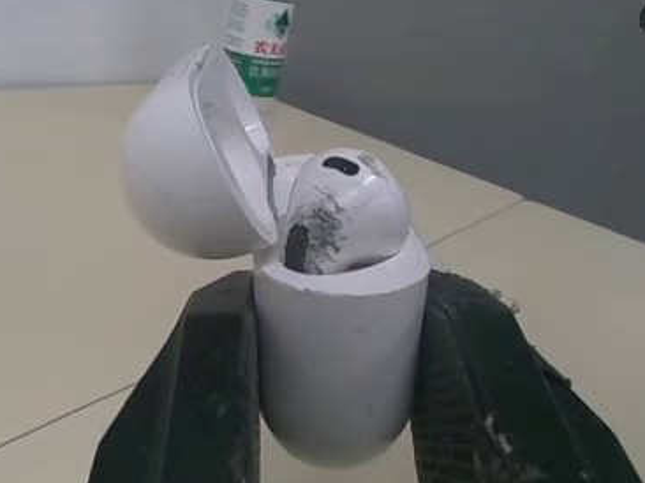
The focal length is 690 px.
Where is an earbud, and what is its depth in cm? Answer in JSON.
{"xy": [346, 224], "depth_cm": 7.6}
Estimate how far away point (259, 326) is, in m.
0.080
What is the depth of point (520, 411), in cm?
6.5
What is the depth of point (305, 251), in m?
0.077
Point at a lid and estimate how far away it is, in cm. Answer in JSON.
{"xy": [196, 168], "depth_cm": 7.2}
